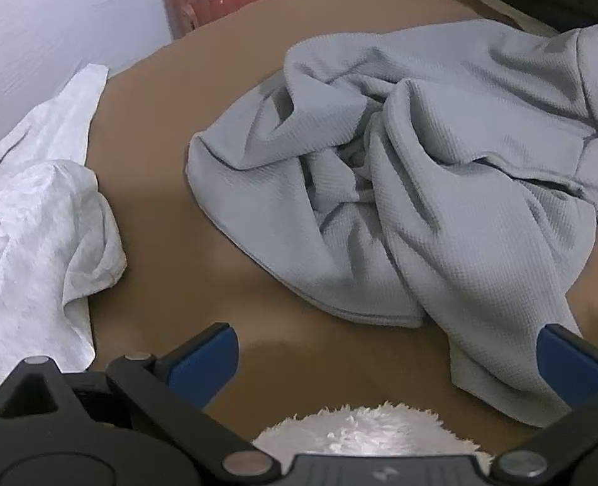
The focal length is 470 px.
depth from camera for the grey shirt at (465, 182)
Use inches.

approx. 11.9 inches

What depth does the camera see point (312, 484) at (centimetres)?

approx. 6.3 centimetres

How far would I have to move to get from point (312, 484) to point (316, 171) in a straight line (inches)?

approx. 12.7 inches

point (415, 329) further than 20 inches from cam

no

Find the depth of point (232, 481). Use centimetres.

approx. 6.4 centimetres

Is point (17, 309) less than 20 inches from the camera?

yes

